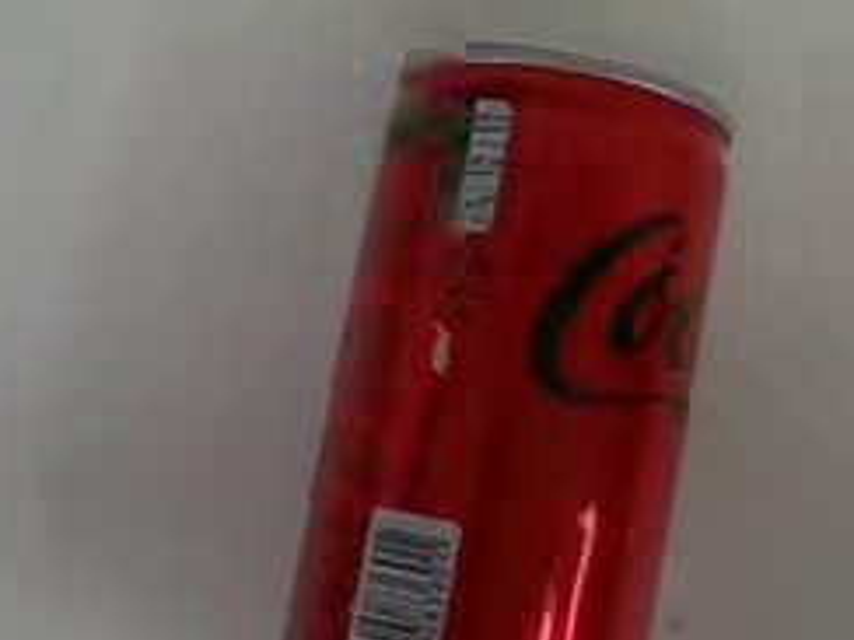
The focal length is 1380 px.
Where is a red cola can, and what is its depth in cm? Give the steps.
Position in the image: (498, 435)
Edge pixels: (326, 411), (680, 478)
Apparent size = √((680 - 326)² + (478 - 411)²) = 360 px
True size ≈ 5.1 cm
Depth = focal length · true size / apparent size = 1380 · 5.1 / 360 = 19.5 cm
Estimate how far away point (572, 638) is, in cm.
17.9
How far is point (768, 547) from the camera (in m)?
0.226
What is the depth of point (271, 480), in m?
0.234
